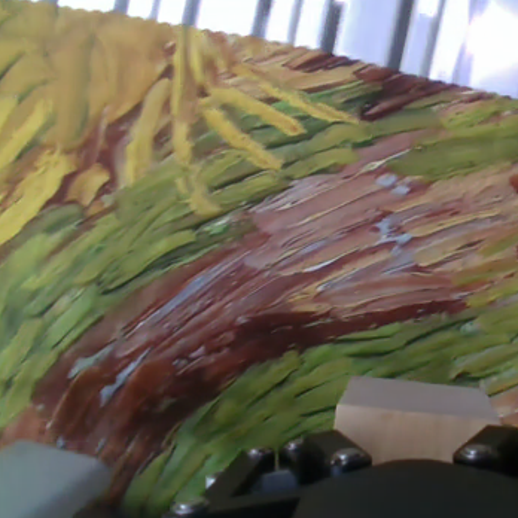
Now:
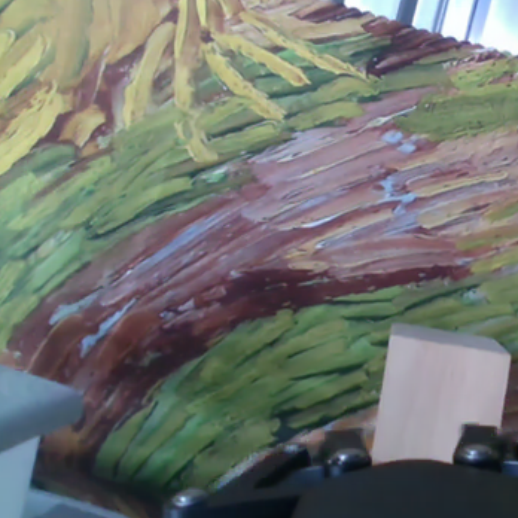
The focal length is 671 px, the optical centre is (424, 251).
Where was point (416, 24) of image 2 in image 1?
[404, 69]
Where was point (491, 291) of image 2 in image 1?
[487, 322]
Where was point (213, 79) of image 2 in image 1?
[211, 133]
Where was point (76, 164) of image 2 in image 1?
[83, 223]
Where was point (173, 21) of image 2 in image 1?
[169, 78]
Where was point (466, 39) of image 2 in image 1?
[454, 82]
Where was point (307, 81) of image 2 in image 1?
[302, 130]
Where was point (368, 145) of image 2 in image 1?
[363, 189]
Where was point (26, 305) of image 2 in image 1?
[45, 361]
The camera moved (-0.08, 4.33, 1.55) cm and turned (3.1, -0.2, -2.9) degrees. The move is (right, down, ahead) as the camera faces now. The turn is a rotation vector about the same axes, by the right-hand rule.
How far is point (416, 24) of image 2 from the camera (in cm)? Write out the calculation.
Same point in image 1: (404, 69)
Lens distortion: small
With the camera's turn undone = (404, 69) rotated by (-3.1, 0.2, 2.9) degrees = (415, 107)
Shift in y = 107 - 24 = 83 px
Pixels from centre = 107 - 251 = -144 px
Depth = (focal length * move down - pixels from centre * move ahead) / shift = (671 * 4.33 - (-144) * 1.55) / 83 = (2905.43 - (-223.2)) / 83 = 3128.63 / 83 = 37.7 cm
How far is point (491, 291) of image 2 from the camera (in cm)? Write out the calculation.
Same point in image 1: (487, 322)
Lens distortion: small
With the camera's turn undone = (487, 322) rotated by (-3.1, 0.2, 2.9) degrees = (485, 362)
Shift in y = 362 - 291 = 71 px
Pixels from centre = 362 - 251 = 111 px
Depth = (focal length * move down - pixels from centre * move ahead) / shift = (671 * 4.33 - 111 * 1.55) / 71 = (2905.43 - 172.05) / 71 = 2733.38 / 71 = 38.5 cm
